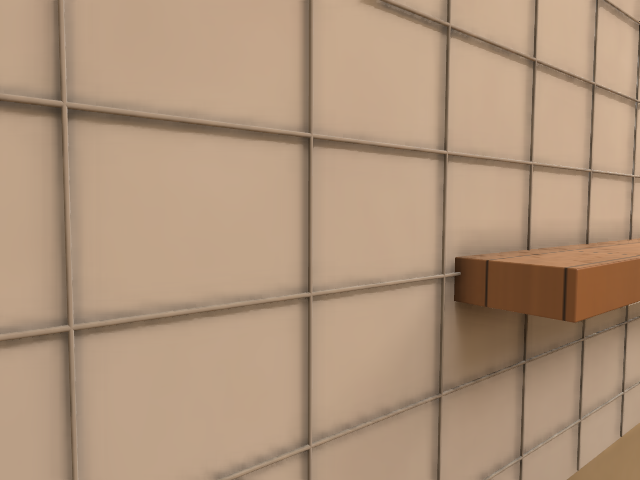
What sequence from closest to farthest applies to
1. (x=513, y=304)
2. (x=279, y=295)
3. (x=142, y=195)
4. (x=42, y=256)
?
1. (x=42, y=256)
2. (x=142, y=195)
3. (x=279, y=295)
4. (x=513, y=304)

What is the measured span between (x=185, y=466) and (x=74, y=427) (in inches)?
3.54

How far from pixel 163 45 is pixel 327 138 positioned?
0.471ft

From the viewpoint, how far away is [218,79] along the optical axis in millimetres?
342

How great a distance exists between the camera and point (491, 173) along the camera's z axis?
0.569 m

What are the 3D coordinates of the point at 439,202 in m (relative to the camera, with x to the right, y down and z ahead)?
(0.127, -0.040, 0.510)

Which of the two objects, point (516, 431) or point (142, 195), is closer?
point (142, 195)

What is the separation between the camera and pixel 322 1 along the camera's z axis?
0.397m

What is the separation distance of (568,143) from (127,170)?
0.624 metres

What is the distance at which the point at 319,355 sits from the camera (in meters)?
0.415

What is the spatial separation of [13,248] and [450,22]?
17.40 inches

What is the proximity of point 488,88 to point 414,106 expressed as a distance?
136mm

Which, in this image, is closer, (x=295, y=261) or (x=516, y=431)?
(x=295, y=261)

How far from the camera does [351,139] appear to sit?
415mm

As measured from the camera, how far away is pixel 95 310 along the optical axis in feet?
0.978

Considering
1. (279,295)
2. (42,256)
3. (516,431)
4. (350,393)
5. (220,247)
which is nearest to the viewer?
(42,256)

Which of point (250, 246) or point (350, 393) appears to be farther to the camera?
point (350, 393)

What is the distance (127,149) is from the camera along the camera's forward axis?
0.305 metres

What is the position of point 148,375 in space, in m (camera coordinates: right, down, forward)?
(-0.115, 0.091, 0.321)

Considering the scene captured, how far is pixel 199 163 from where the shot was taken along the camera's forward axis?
13.23 inches

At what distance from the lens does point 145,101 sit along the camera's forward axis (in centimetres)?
31.0

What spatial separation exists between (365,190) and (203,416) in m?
0.233

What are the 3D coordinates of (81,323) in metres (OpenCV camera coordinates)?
(-0.143, 0.050, 0.287)
